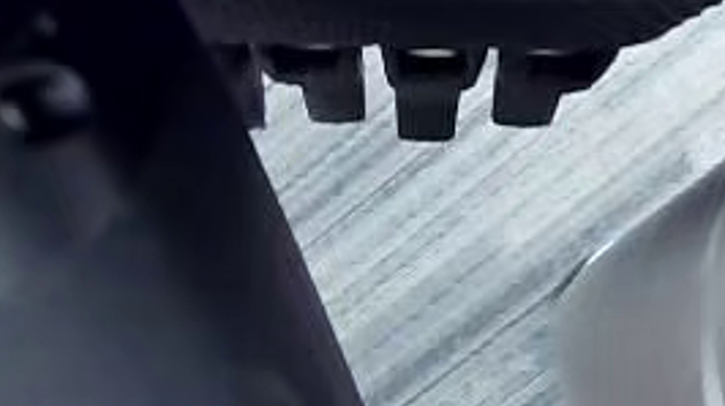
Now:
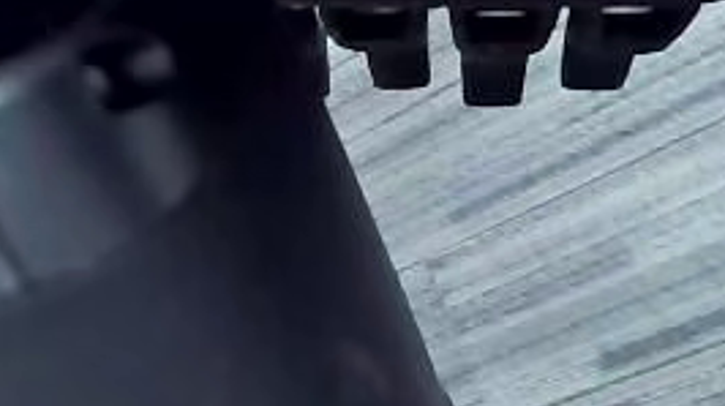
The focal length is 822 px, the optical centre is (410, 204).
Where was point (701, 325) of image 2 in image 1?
out of view
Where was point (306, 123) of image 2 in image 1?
on the gripper
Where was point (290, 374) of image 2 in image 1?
on the gripper
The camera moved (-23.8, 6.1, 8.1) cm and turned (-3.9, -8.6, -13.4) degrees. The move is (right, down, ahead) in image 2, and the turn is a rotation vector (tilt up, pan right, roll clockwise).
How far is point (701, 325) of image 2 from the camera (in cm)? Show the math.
Same point in image 1: out of view, so can't triangulate
Estimated depth ≈ 56.4 cm
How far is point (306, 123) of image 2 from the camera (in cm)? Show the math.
Same point in image 1: it moves with the camera, so can't triangulate
Estimated depth ≈ 6.4 cm
